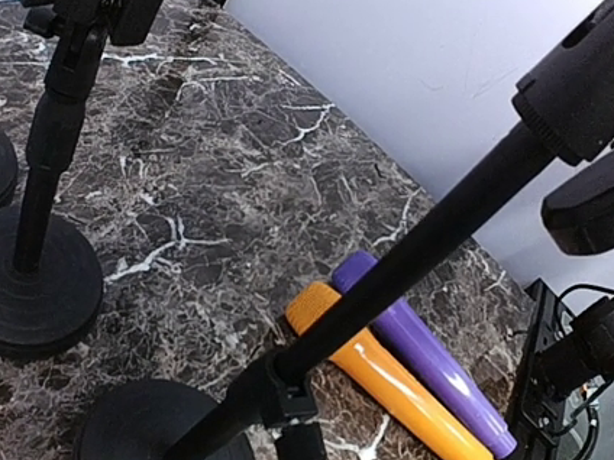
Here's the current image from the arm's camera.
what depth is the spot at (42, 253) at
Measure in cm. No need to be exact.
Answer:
around 29 centimeters
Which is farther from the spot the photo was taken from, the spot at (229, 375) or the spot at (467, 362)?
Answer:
the spot at (467, 362)
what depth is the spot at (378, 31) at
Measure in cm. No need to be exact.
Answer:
around 71 centimeters
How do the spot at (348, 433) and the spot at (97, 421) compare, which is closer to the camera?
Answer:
the spot at (97, 421)
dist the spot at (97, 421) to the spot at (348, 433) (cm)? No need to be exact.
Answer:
around 18 centimeters
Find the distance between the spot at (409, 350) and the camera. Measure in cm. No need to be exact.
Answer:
around 41 centimeters
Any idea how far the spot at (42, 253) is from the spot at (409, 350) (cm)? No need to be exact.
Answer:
around 30 centimeters
